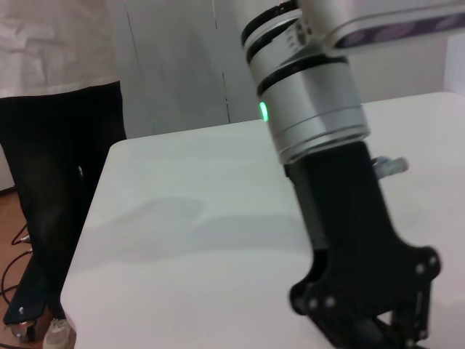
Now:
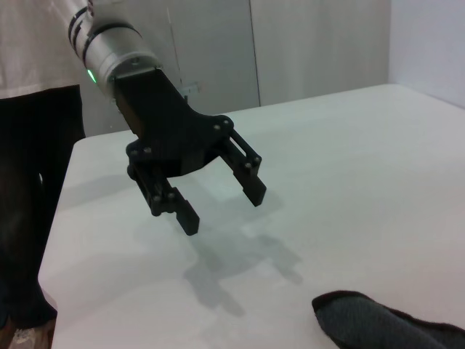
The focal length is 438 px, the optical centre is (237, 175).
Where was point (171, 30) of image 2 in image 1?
[213, 26]
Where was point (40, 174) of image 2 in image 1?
[79, 167]
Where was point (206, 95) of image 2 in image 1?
[246, 92]
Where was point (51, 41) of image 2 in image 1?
[92, 39]
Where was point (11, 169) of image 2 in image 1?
[52, 164]
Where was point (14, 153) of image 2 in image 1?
[54, 148]
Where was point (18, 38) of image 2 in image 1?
[60, 36]
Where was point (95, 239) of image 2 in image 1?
[121, 257]
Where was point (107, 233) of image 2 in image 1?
[134, 250]
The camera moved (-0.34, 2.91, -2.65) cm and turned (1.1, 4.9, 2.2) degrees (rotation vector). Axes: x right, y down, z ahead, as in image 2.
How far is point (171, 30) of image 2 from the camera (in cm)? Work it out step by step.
In image 1: (213, 26)
Lens distortion: small
With the camera's turn undone = (213, 26) rotated by (-1.1, -4.9, -2.2) degrees = (170, 36)
Parallax in y = 36 - 30 = 6 px, too small to triangulate
Depth by eye ≈ 184.8 cm
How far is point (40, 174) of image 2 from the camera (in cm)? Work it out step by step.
In image 1: (79, 167)
Lens distortion: small
With the camera's turn undone = (79, 167) rotated by (-1.1, -4.9, -2.2) degrees = (35, 182)
Parallax in y = 182 - 174 = 8 px, too small to triangulate
Depth by eye ≈ 133.8 cm
